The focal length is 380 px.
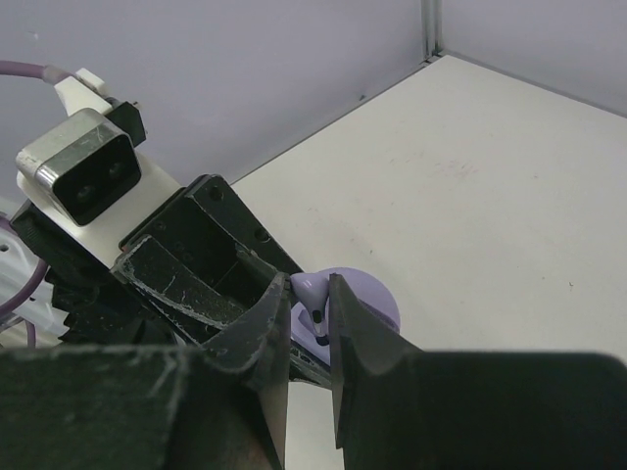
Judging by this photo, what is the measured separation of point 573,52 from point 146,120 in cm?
69.5

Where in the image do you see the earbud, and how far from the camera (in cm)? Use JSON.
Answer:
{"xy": [315, 290], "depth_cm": 14.3}

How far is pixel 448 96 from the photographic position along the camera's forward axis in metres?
0.696

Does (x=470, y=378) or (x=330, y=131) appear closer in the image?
(x=470, y=378)

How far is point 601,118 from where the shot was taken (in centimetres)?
56.8

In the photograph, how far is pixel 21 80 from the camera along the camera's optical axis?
516 millimetres

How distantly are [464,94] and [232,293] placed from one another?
63.5cm

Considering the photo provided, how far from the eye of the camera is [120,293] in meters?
0.302

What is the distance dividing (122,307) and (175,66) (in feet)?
1.490

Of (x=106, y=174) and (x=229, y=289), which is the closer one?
(x=106, y=174)

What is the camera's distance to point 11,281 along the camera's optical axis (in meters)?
0.305

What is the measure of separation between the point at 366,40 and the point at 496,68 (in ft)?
0.839

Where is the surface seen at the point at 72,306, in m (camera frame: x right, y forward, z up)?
(-0.196, 0.304, -0.056)

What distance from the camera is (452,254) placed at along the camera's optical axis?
49.1 centimetres

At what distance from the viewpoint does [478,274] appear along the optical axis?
0.464 metres

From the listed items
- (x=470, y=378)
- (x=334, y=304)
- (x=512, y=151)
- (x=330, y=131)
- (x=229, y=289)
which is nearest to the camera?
(x=470, y=378)

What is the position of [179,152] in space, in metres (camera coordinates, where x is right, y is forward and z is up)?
(-0.248, 0.697, 0.157)

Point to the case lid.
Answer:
(364, 297)

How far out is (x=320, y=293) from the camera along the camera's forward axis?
0.471 feet
